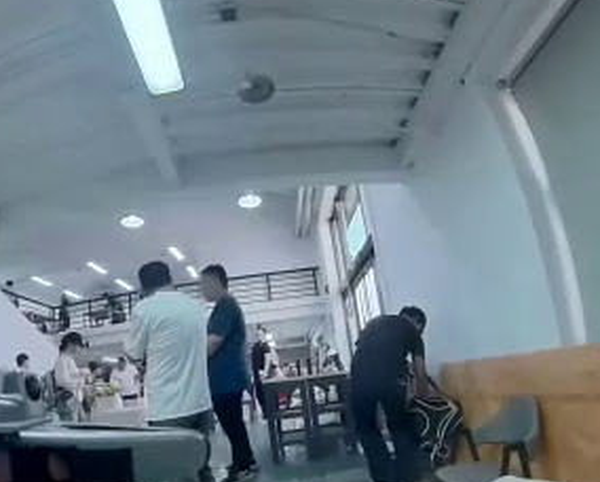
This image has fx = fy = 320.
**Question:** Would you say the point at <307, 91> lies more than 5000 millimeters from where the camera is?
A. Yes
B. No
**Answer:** B

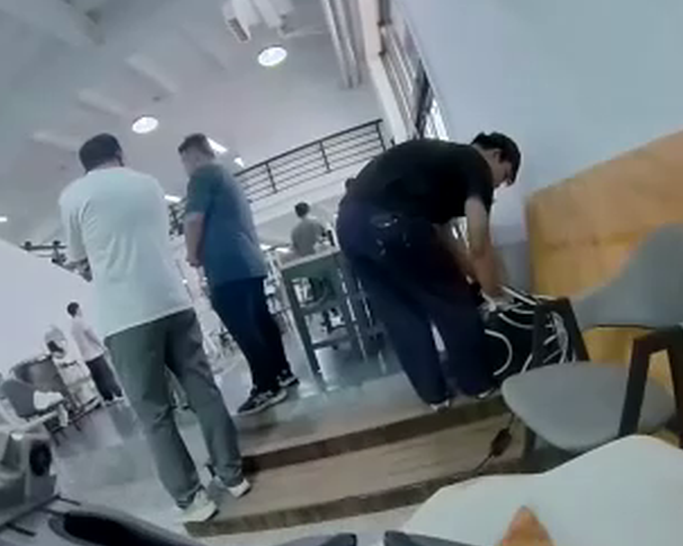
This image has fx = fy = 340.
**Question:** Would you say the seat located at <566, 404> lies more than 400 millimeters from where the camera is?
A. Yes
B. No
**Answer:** A

